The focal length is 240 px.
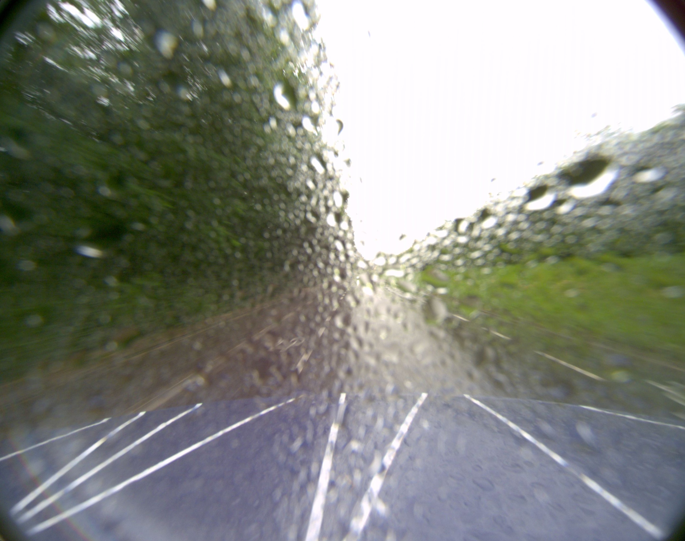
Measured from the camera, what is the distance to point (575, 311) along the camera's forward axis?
5.99 metres

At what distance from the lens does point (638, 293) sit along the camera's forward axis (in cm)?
527

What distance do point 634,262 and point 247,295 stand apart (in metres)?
13.3

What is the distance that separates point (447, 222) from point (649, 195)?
13751mm

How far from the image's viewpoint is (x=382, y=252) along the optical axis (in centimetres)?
7125

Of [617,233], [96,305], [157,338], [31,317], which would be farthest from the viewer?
[617,233]

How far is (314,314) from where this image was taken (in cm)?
946

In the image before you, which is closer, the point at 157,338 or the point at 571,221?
the point at 157,338

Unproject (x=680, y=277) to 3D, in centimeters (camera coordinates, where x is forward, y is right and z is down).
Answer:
(495, 694, 9)

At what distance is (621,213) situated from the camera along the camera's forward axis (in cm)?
752

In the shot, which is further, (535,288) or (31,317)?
(535,288)

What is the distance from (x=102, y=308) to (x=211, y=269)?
328cm

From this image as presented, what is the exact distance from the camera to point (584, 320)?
18.1 ft

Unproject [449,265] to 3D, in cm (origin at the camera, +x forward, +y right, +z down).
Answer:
(2218, 979, -67)

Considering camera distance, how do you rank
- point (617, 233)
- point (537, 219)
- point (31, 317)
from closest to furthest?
point (31, 317), point (617, 233), point (537, 219)

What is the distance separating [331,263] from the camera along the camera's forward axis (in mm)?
32120

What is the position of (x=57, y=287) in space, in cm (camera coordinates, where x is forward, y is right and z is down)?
(409, -487, 25)

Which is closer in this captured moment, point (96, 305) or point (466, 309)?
point (96, 305)

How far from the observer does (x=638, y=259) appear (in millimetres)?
7092

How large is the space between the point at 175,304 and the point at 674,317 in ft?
33.4

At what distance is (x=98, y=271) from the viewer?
17.6ft

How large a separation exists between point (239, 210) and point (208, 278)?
2.99 metres

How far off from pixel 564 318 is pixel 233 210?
838cm
